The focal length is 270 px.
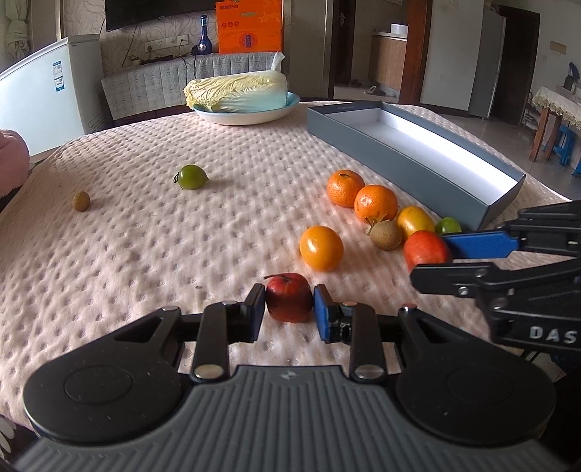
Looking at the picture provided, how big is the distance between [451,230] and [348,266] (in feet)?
0.329

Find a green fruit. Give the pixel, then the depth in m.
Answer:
(191,177), 0.272 m

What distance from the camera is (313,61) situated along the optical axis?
189.7cm

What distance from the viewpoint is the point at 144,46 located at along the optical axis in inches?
59.04

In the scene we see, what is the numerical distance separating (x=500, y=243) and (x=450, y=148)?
0.319 metres

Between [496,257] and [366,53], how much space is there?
12.353 ft

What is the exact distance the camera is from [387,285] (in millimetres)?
188

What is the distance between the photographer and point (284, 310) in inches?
5.90

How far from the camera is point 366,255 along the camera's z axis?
0.213m

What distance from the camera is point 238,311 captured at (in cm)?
11.2

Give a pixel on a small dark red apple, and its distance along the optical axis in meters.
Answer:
(289, 297), 0.149 meters

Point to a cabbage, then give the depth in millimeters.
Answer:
[236, 90], 429 millimeters

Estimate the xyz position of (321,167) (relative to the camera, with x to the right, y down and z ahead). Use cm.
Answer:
(3.8, -7.3, 32.5)

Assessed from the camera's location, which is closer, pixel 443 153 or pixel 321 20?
pixel 443 153

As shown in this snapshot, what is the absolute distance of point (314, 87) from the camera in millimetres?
2061

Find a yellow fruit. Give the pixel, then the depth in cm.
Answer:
(415, 221), 20.7 cm

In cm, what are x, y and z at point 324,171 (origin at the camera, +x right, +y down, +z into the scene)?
(4.0, -6.6, 31.6)

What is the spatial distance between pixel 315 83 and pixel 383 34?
160.9 centimetres

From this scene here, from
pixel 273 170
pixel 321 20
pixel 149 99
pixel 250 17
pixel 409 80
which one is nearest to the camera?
pixel 273 170

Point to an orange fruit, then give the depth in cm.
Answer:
(321, 248), 18.6 cm

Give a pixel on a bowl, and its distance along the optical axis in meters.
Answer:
[250, 114], 0.408 meters

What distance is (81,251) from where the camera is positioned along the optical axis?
0.665ft

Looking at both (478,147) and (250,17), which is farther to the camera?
(250,17)
